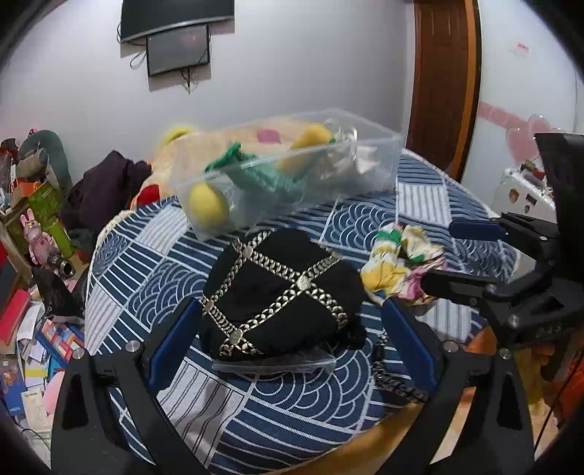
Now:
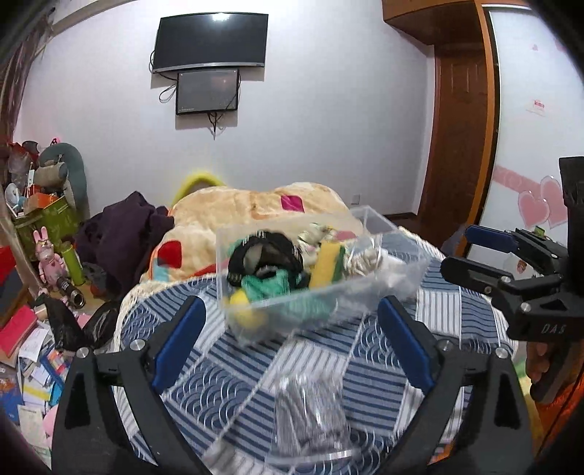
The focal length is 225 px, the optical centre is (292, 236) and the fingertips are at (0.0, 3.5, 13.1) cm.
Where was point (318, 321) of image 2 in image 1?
[284, 207]
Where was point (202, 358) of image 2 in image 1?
[162, 260]
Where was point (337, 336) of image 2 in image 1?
[305, 222]
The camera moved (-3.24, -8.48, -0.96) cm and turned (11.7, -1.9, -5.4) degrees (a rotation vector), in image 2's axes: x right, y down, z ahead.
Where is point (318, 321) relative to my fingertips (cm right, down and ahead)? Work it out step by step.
Match in image 1: (284, 207)
Lens distortion: too large to triangulate
Depth by eye ≈ 24.7 cm
Right of the camera ≈ 3.0 cm
Down from the camera ≈ 9.9 cm
From the fingertips = (right, down, depth) − fingertips = (3.0, 9.9, 24.7) − (0.0, 3.5, 13.1) = (3.0, 6.4, 11.6) cm
Between the fingers? no
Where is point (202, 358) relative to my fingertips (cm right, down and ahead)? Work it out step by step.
Match in image 1: (162, 260)
Lens distortion: too large to triangulate
Depth by eye ≈ 21.7 cm
Right of the camera ≈ -10.4 cm
Down from the camera ≈ 14.1 cm
From the fingertips = (right, down, depth) − fingertips = (-10.4, 14.1, 21.7) − (0.0, 3.5, 13.1) = (-10.4, 10.6, 8.6) cm
Between the fingers? no
